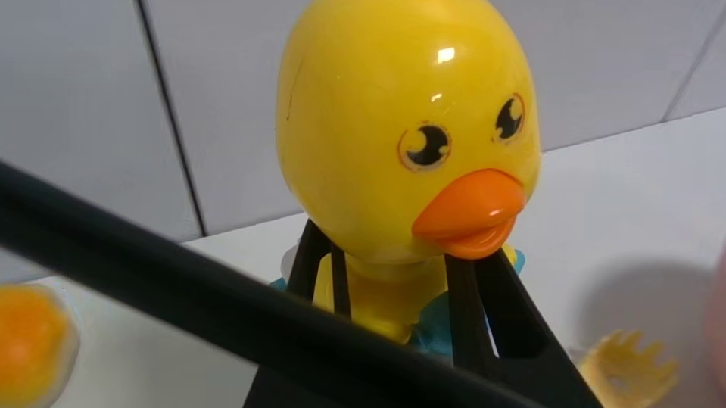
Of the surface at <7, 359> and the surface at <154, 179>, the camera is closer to the surface at <7, 359>.
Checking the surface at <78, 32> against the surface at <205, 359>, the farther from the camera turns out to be the surface at <205, 359>.
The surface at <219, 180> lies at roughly 12.1 inches from the camera.
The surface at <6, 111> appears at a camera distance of 9.1 inches.
